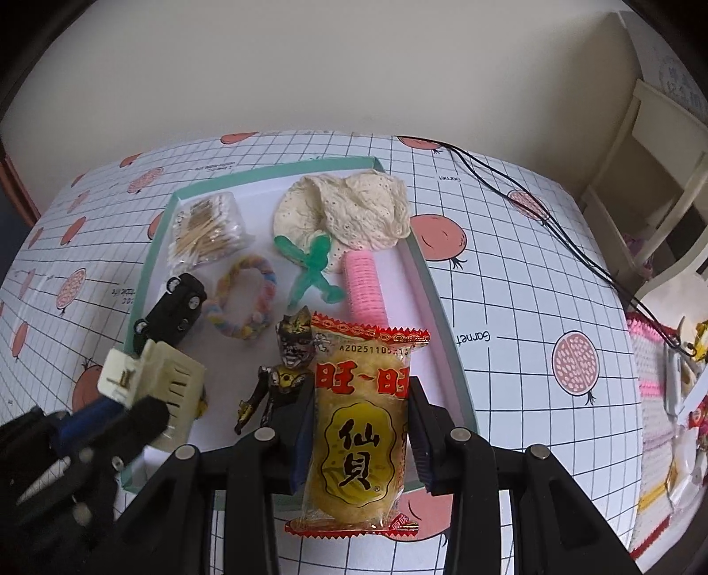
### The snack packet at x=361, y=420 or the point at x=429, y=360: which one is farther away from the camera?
the point at x=429, y=360

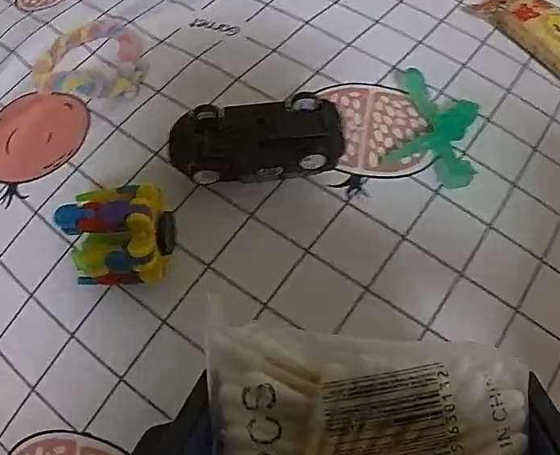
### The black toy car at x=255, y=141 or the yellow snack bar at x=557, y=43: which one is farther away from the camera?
the yellow snack bar

